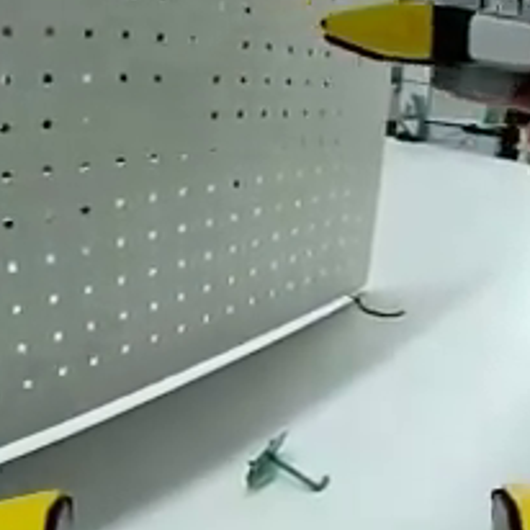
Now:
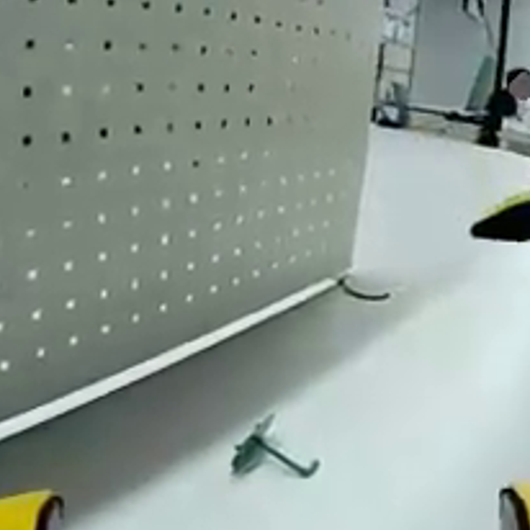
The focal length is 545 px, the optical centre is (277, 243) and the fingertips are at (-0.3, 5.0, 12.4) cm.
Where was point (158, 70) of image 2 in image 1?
[173, 99]
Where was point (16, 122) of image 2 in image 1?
[36, 152]
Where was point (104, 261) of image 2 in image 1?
[122, 284]
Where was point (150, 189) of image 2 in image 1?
[167, 214]
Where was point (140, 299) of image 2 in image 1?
[158, 320]
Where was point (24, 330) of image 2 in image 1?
[46, 351]
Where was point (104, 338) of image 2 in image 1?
[123, 358]
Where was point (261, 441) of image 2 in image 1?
[274, 457]
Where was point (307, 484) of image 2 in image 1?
[318, 499]
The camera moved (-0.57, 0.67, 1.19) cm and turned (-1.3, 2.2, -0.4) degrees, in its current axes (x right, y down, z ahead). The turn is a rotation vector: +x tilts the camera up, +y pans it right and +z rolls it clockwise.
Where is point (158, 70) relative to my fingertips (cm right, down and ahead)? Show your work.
Match in image 1: (173, 99)
Lens distortion: too large to triangulate
Depth by eye ≈ 32.1 cm
Right of the camera ≈ -7.4 cm
Down from the camera ≈ -10.8 cm
From the fingertips = (right, down, depth) - fingertips = (-7.4, -10.8, 32.1) - (-0.3, 5.0, 12.4) = (-7.1, -15.8, 19.7) cm
Would the fingertips close on that exact spot? no
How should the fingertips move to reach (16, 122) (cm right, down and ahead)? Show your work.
Match in image 1: (36, 152)
Lens distortion: too large to triangulate
Depth by eye ≈ 25.7 cm
Right of the camera ≈ -13.7 cm
Down from the camera ≈ -6.4 cm
From the fingertips = (right, down, depth) - fingertips = (-13.7, -6.4, 25.7) - (-0.3, 5.0, 12.4) = (-13.4, -11.4, 13.3) cm
Would the fingertips close on that exact spot? no
